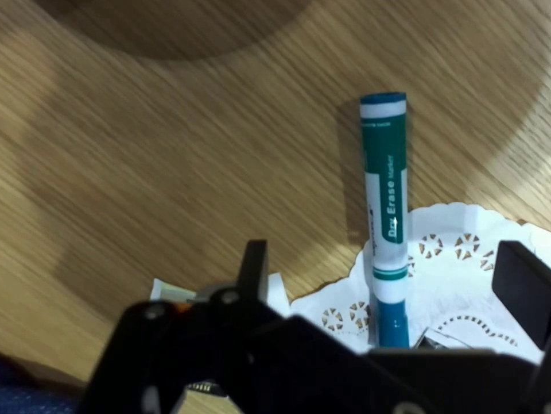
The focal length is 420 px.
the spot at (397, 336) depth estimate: 20.7 centimeters
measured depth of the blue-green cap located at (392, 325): 20.5 centimeters
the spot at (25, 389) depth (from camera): 23.5 centimeters
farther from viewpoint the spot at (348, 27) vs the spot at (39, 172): The spot at (39, 172)
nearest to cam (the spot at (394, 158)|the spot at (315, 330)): The spot at (315, 330)
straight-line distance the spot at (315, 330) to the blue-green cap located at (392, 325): 12.5 centimeters
